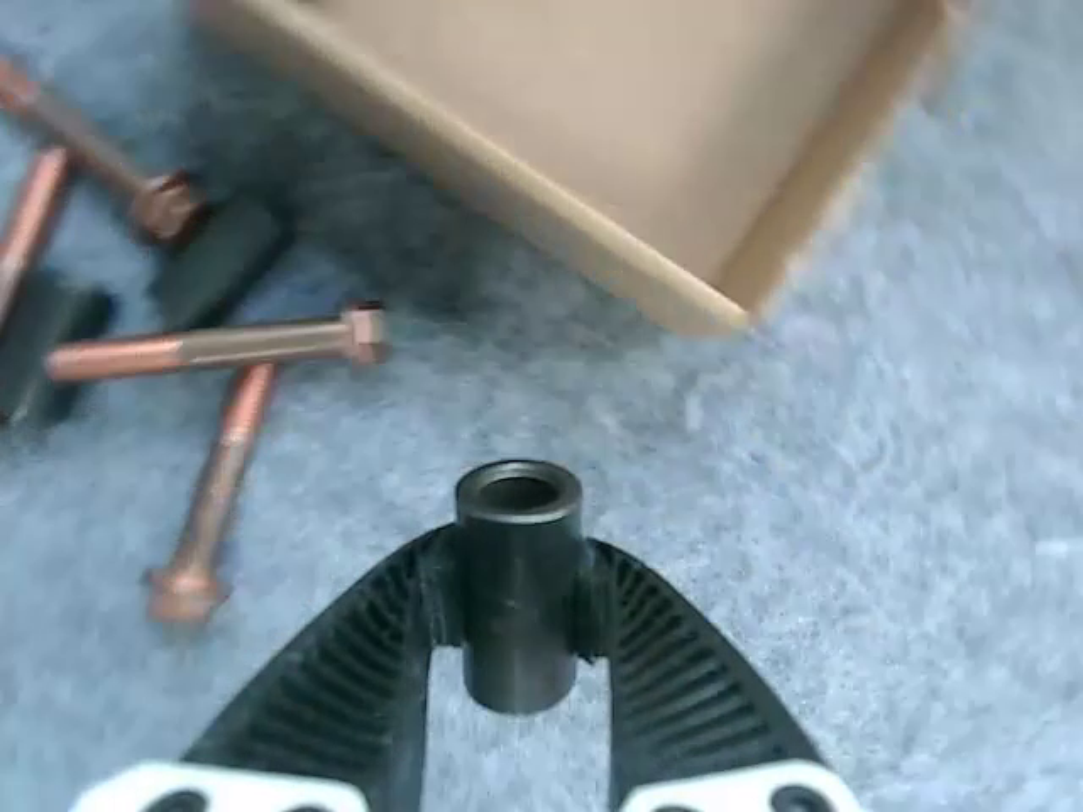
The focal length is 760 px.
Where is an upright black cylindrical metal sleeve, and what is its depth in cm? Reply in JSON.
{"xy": [518, 599], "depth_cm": 11.1}
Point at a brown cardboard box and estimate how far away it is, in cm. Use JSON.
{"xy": [557, 219], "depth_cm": 14.9}
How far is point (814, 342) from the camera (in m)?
0.203
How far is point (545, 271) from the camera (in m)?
0.199
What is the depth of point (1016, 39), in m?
0.203
